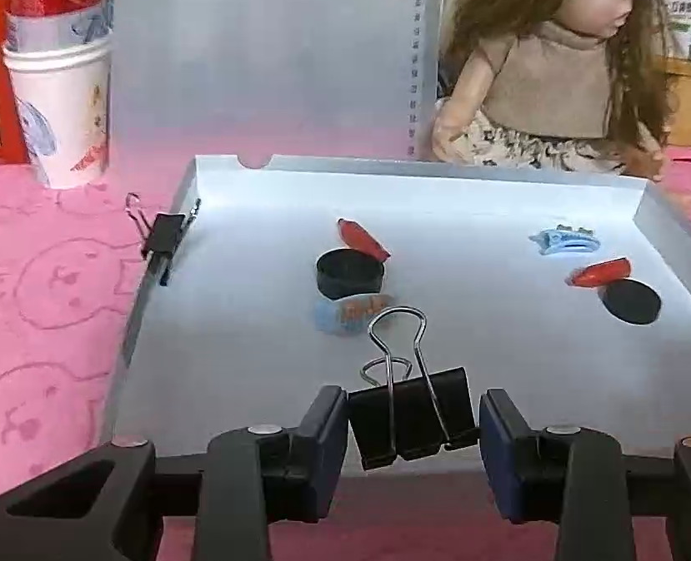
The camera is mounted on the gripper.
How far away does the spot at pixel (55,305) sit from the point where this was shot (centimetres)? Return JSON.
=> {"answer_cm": 29.1}
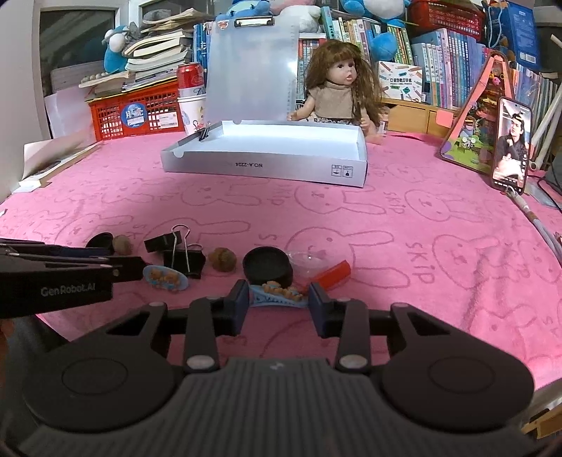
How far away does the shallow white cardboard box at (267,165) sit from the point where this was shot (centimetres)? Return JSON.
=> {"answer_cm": 33.3}
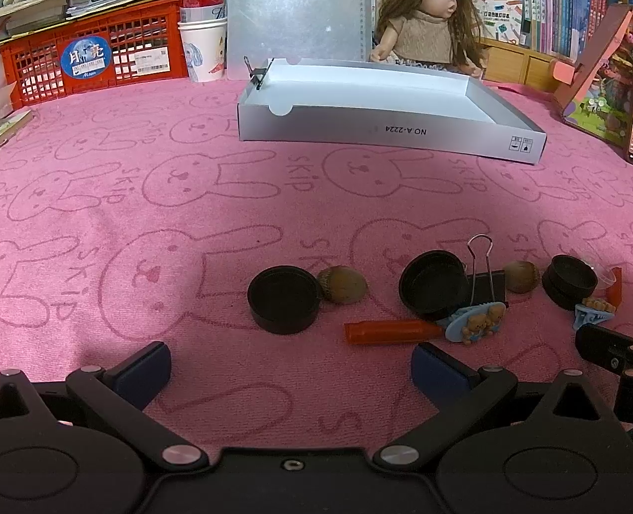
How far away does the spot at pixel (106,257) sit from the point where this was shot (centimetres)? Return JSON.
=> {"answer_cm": 19.7}
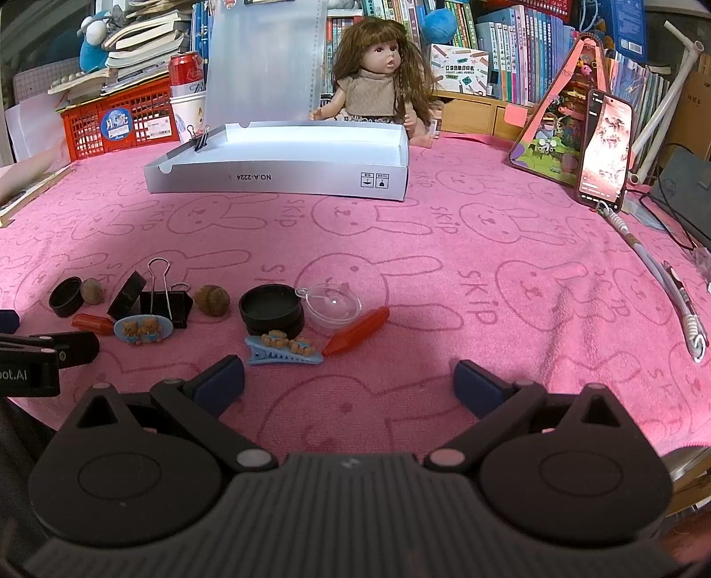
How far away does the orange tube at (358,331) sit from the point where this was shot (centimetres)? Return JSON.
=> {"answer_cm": 17.1}
